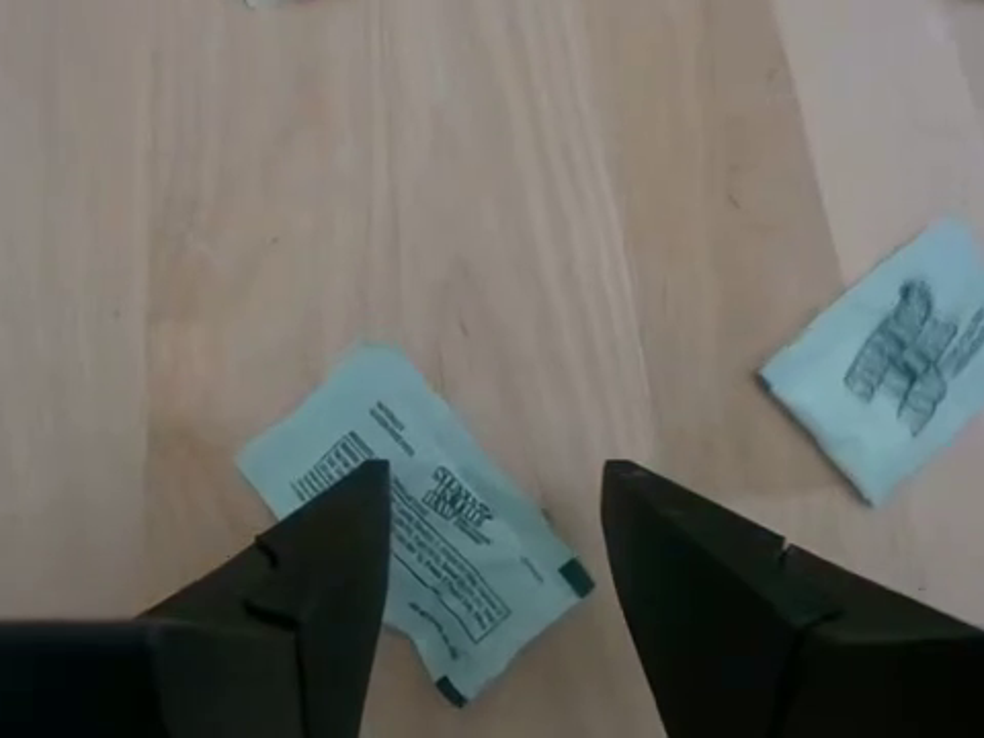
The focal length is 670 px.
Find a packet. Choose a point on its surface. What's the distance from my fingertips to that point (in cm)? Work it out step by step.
Where the fingertips would meet: pixel (493, 487), depth: about 10.9 cm
Packet: pixel (427, 521), depth: about 11.8 cm
Ahead = object depth - fingertip depth = 11.8 - 10.9 = 0.9 cm
Right of the fingertips: about -1.1 cm
Down from the fingertips: about 0.8 cm
Distance = sqrt(ahead^2 + right^2 + down^2) = sqrt(0.9^2 + (-1.1)^2 + 0.8^2) = 1.6 cm
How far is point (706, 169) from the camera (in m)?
0.144
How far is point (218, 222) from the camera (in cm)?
12.7
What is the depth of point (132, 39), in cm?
13.5
